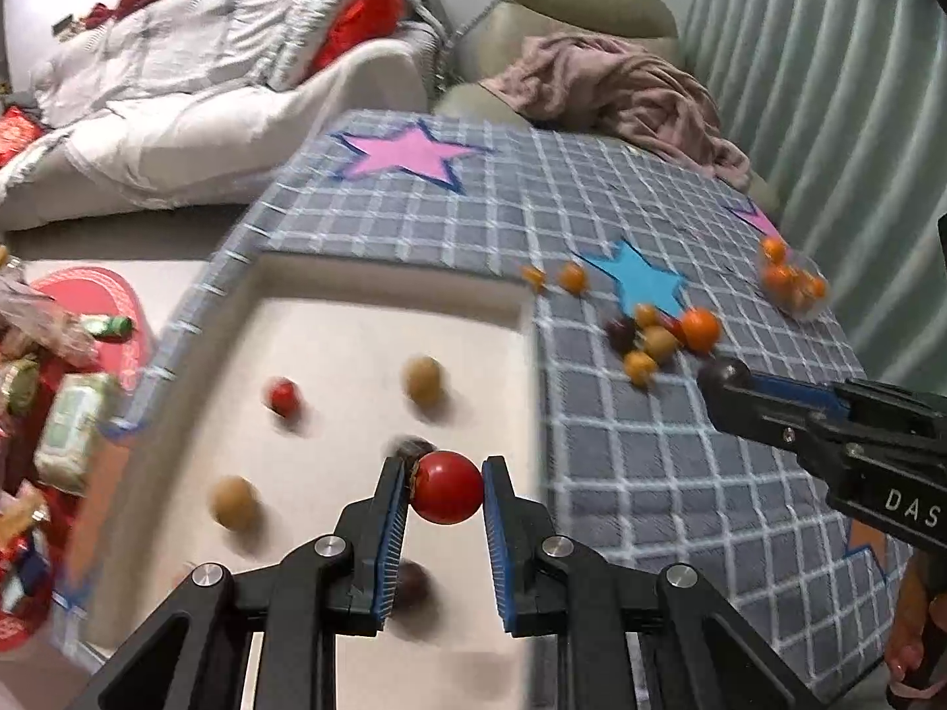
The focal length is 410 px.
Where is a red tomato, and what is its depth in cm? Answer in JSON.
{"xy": [446, 480], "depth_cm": 10.9}
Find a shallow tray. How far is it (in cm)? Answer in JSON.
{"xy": [435, 691], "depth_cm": 14.4}
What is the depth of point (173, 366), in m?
0.235
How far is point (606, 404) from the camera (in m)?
0.259
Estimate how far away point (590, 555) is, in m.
0.074
